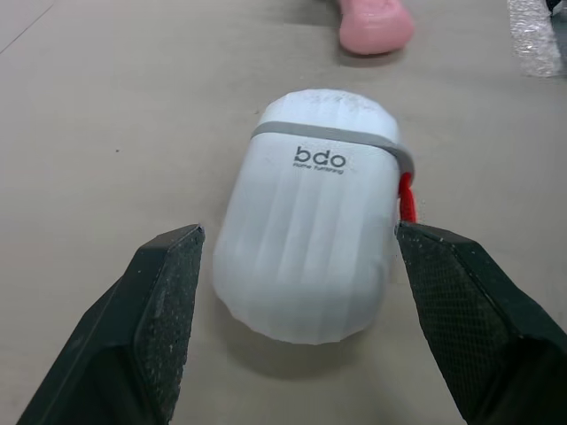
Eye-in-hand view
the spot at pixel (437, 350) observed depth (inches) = 3
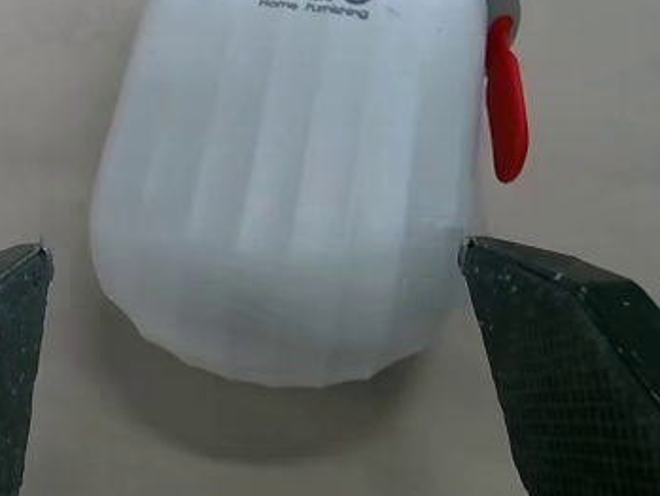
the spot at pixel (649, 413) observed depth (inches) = 3
